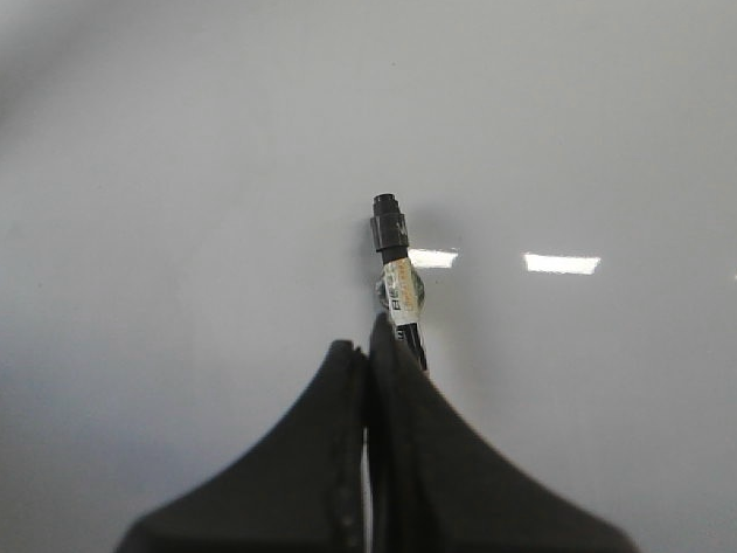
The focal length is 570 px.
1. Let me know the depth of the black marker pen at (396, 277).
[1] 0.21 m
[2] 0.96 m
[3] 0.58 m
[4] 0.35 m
4
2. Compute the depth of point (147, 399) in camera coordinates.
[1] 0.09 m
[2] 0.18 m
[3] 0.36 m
3
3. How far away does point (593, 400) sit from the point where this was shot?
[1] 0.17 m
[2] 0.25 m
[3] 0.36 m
3
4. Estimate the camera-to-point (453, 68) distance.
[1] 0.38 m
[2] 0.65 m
1
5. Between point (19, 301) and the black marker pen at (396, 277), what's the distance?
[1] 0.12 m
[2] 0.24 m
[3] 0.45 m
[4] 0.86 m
2
